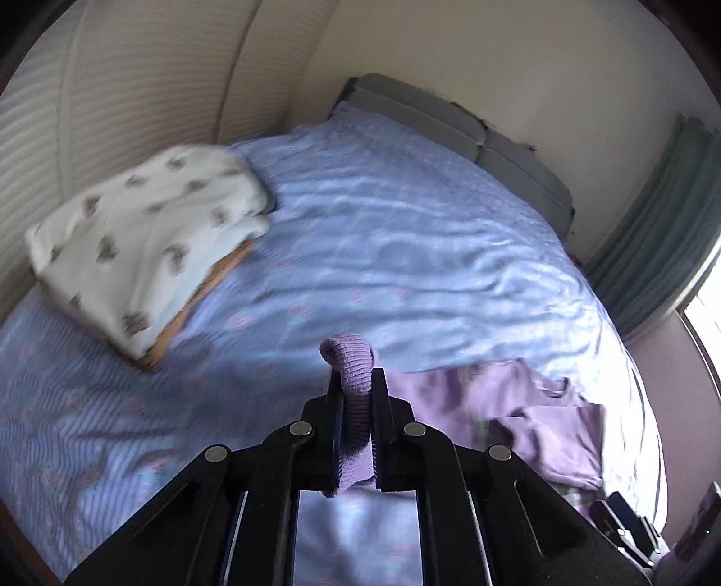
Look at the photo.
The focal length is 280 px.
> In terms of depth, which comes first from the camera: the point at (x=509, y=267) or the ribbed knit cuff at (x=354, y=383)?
The ribbed knit cuff at (x=354, y=383)
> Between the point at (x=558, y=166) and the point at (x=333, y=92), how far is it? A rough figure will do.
Around 1.85 m
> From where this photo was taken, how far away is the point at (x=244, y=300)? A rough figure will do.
Around 0.28 m
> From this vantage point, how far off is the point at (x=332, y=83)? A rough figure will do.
Around 1.55 m
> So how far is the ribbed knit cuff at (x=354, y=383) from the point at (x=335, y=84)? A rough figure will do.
Around 2.21 m
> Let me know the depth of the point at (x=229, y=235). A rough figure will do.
Around 0.23 m
